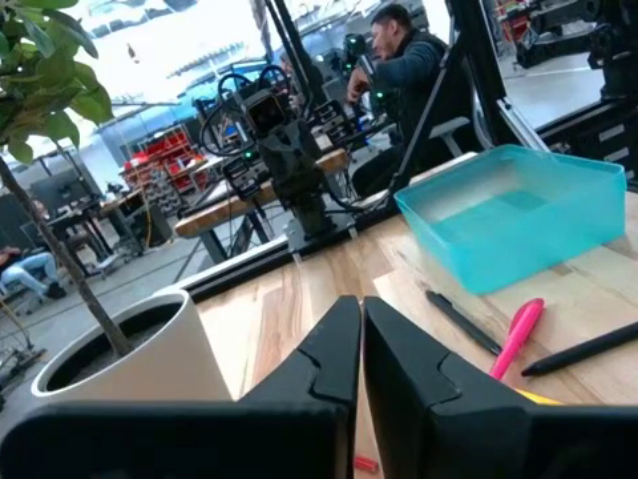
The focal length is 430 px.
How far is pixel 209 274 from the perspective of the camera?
85.3 centimetres

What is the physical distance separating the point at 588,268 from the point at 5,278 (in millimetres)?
6257

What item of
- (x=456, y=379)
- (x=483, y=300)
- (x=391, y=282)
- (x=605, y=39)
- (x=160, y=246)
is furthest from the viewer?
(x=160, y=246)

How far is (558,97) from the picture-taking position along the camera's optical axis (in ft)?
11.812

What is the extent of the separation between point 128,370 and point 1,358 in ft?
16.146

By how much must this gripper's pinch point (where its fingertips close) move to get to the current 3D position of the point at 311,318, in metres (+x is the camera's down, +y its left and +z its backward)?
(0.080, 0.021, -0.436)

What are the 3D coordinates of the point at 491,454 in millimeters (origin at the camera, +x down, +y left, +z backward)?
(22, -17, -43)

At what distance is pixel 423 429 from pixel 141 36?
511.4 centimetres

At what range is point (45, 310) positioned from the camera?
5340 mm

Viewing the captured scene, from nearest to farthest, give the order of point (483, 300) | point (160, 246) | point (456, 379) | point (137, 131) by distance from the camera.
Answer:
point (456, 379) → point (483, 300) → point (137, 131) → point (160, 246)

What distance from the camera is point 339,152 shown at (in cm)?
71.3

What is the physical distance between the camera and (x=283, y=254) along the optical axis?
77.6 cm

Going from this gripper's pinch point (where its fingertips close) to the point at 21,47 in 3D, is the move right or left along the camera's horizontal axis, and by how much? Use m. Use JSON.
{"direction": "left", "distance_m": 0.214}

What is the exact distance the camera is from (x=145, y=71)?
4.488 m

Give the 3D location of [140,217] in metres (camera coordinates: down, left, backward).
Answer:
(-0.293, 2.399, -5.813)

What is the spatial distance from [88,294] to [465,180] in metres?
0.528

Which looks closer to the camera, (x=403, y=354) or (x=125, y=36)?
(x=403, y=354)

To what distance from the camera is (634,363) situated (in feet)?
0.936

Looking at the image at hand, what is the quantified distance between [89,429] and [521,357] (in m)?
0.357

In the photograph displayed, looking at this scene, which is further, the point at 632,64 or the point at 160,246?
the point at 160,246

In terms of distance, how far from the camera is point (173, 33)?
4353mm

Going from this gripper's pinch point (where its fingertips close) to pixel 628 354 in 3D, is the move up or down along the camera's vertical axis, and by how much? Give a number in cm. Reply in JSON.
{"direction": "down", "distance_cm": 6.1}

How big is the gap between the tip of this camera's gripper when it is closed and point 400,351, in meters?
0.035

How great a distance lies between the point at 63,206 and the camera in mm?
5240

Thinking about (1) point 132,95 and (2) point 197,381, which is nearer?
(2) point 197,381

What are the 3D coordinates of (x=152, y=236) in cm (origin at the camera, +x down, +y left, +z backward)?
(-4.4, 228.6, -593.7)

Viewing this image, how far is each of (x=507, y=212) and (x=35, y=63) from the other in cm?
54.3
